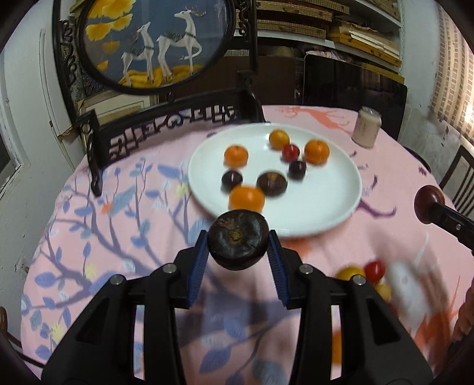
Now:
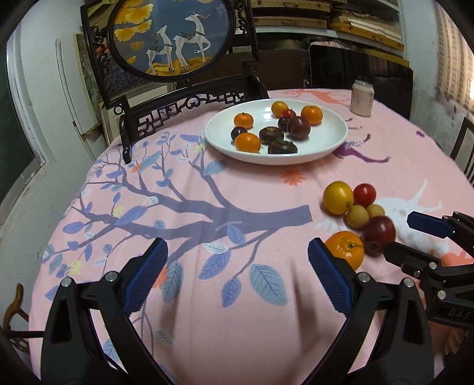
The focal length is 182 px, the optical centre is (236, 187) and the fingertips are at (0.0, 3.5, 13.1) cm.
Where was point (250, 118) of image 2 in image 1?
[244, 154]
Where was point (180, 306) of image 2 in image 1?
out of view
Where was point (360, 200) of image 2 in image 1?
[370, 280]
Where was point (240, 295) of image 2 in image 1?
out of view
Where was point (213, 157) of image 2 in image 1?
[200, 213]
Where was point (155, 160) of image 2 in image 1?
[128, 202]
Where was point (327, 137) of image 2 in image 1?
[339, 192]
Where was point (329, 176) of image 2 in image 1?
[338, 245]
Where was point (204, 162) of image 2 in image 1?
[188, 218]
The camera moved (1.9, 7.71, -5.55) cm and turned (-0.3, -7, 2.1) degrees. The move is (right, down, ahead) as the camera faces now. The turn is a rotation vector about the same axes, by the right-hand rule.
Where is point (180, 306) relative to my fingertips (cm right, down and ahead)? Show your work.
In image 1: out of view, so can't triangulate
Estimated depth ≈ 13.2 cm
Right of the camera ≈ -5.0 cm
Down from the camera ≈ 10.6 cm
Offset = (right, down, depth) - fingertips = (-5.0, 10.6, 13.2) - (0.0, 3.5, 13.1) = (-5.0, 7.1, 0.1) cm
Between the fingers? no
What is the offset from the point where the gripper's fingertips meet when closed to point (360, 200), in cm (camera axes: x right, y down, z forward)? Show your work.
In image 1: (370, 280)
Lens distortion: too large to triangulate
Estimated depth ≈ 17.3 cm
Right of the camera ≈ 14.1 cm
Down from the camera ≈ 1.5 cm
Offset = (right, down, depth) - fingertips = (14.1, 1.5, 17.3) - (0.0, 3.5, 13.1) = (14.1, -2.0, 4.2) cm
Between the fingers? no
